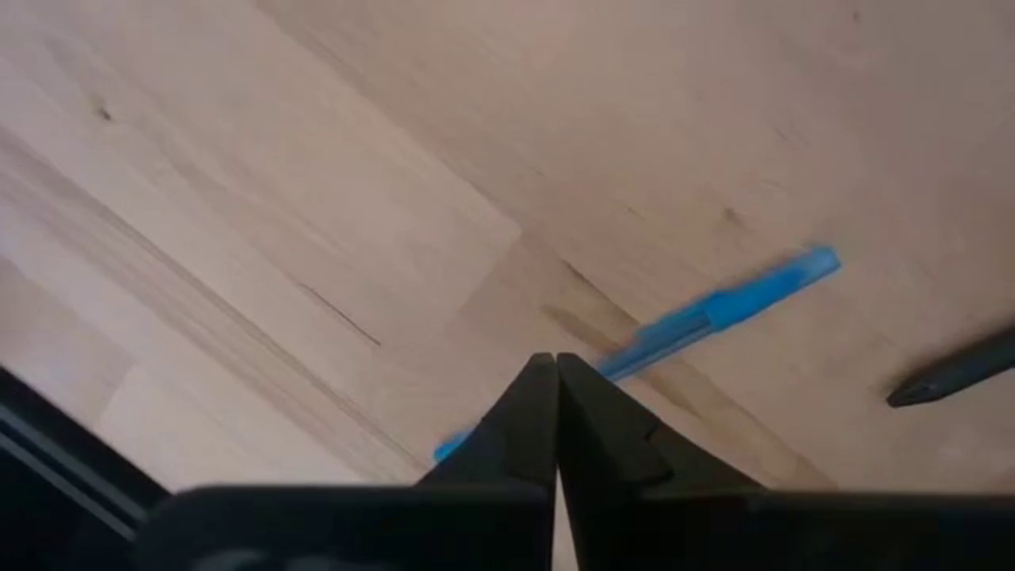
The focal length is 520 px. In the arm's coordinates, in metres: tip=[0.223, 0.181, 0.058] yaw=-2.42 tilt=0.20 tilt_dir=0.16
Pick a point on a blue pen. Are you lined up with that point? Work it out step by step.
Blue pen: at (735, 303)
Where the gripper would land: (572, 289)
Gap right in the image ≈ 0.053 m
Gap up in the image ≈ -0.002 m
Image right, in the arm's axes = (cos(yaw), sin(yaw)) = (cos(-2.42), sin(-2.42)) = (-0.751, -0.661)
Image up, in the arm's axes = (-sin(yaw), cos(yaw)) = (0.661, -0.751)
Move = gap right * image right + gap up * image up = 0.053 * (-0.751, -0.661) + (-0.002) * (0.661, -0.751) = (-0.041, -0.034) m
Target = tip + move = (0.223, 0.181) + (-0.041, -0.034) = (0.182, 0.147) m
Distance to move = sqrt((-0.041)^2 + (-0.034)^2) = 0.053 m
Lined up (within 0.02 m)? 0.053 >= 0.02, so no
